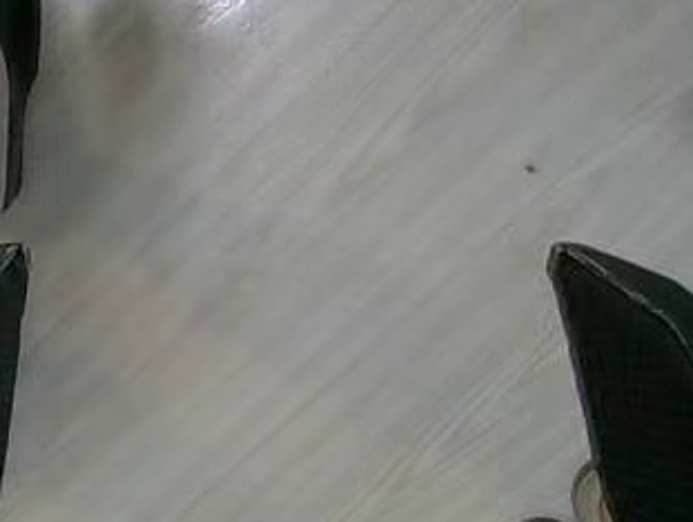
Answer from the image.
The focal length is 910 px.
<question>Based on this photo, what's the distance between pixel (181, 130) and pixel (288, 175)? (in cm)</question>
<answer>roughly 8.7 cm</answer>
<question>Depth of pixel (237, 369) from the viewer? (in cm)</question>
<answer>roughly 71.7 cm</answer>
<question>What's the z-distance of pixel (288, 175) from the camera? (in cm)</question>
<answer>roughly 66.8 cm</answer>
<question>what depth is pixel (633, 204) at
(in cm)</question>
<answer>roughly 74.0 cm</answer>
